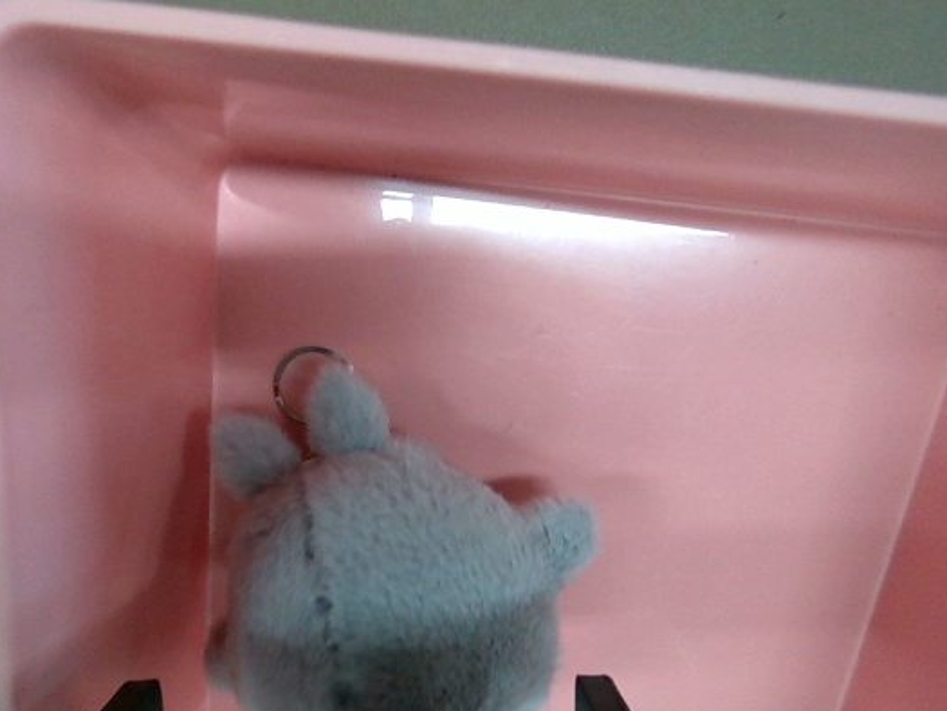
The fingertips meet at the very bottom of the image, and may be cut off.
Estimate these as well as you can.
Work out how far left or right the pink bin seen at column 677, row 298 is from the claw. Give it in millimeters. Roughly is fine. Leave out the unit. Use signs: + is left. -85
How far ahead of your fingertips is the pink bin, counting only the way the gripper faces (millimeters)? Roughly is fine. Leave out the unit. 44
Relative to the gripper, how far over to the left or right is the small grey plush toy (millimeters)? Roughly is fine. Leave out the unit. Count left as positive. -4
